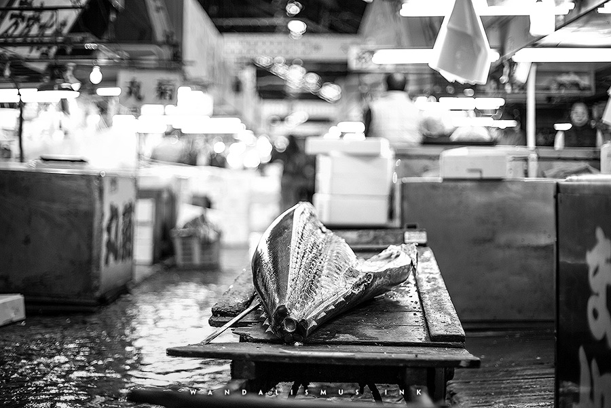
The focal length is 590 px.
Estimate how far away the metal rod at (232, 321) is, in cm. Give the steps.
Edge pixels: (203, 345), (258, 300)
Actual span: about 31.6 cm
Span in the image = sqrt((258 - 203)^2 + (345 - 300)^2) = 71 px
Distance = focal length * actual span / span in the image = 590 * 31.6 / 71 = 262.6 cm
